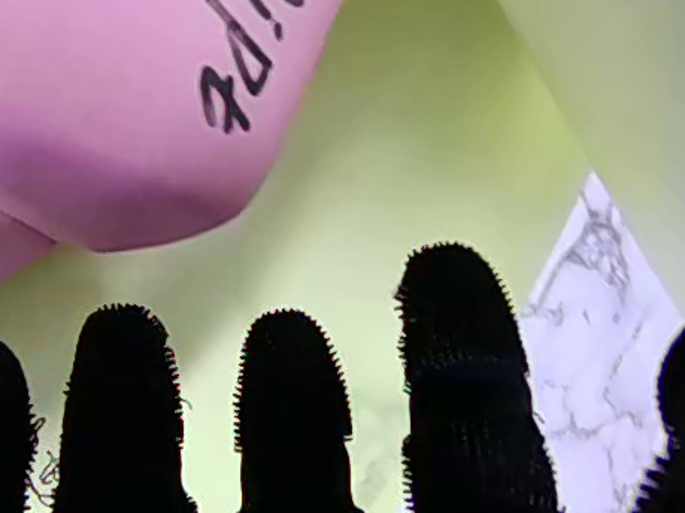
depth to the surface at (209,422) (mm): 202
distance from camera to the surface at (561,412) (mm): 355
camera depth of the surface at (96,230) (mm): 159
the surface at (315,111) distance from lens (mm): 200
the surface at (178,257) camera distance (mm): 182
